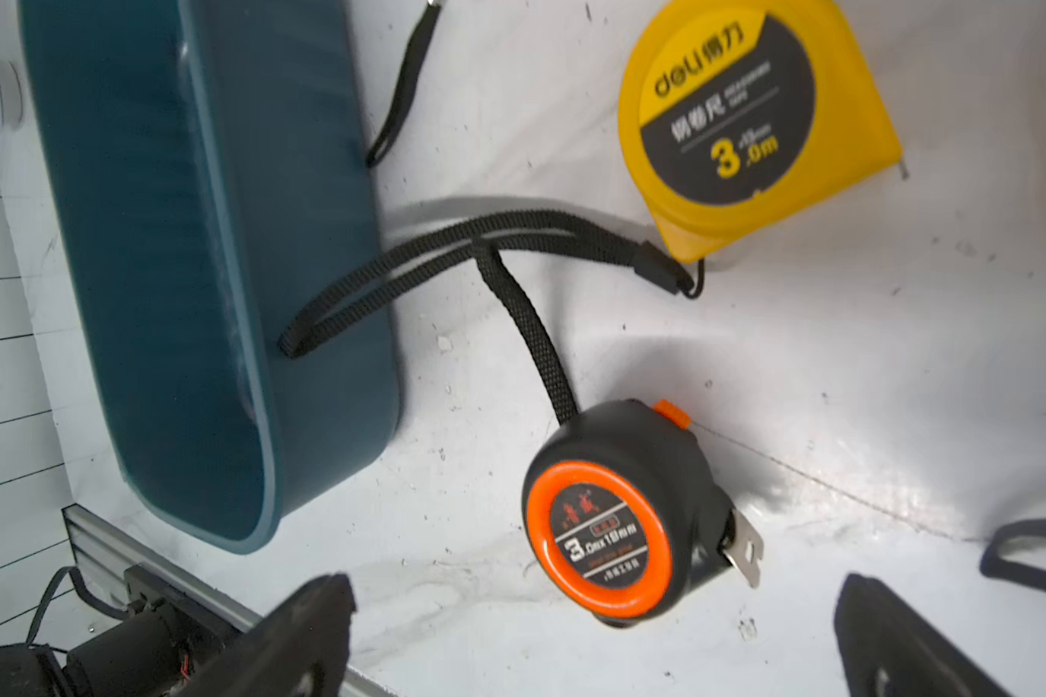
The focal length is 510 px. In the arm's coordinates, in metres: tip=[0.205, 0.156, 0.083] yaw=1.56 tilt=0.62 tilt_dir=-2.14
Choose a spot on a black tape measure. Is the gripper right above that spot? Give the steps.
Black tape measure: pixel (637, 527)
Going straight down, the gripper lands at: (673, 515)
Offset right in the picture ≈ -0.008 m
Offset up in the picture ≈ -0.004 m
Picture right, in the arm's axes = (cos(yaw), sin(yaw)) = (cos(1.56), sin(1.56)) = (0.011, 1.000)
Picture up, in the arm's axes = (-sin(yaw), cos(yaw)) = (-1.000, 0.011)
Move = offset right × picture right + offset up × picture up = -0.008 × (0.011, 1.000) + (-0.004) × (-1.000, 0.011) = (0.004, -0.008) m
New position = tip + move = (0.205, 0.156) + (0.004, -0.008) = (0.209, 0.148) m
Distance to move = √(0.004² + (-0.008)²) = 0.009 m
Lined up (within 0.02 m)? 0.009 < 0.02, so yes
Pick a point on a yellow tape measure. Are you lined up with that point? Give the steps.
Yellow tape measure: pixel (753, 118)
Going straight down, the gripper lands at: (673, 515)
Offset right in the picture ≈ 0.013 m
Offset up in the picture ≈ 0.088 m
Picture right, in the arm's axes = (cos(yaw), sin(yaw)) = (cos(1.56), sin(1.56)) = (0.011, 1.000)
Picture up, in the arm's axes = (-sin(yaw), cos(yaw)) = (-1.000, 0.011)
Move = offset right × picture right + offset up × picture up = 0.013 × (0.011, 1.000) + 0.088 × (-1.000, 0.011) = (-0.088, 0.014) m
New position = tip + move = (0.205, 0.156) + (-0.088, 0.014) = (0.117, 0.170) m
Distance to move = √((-0.088)² + 0.014²) = 0.089 m
Lined up (within 0.02 m)? 0.089 ≥ 0.02, so no
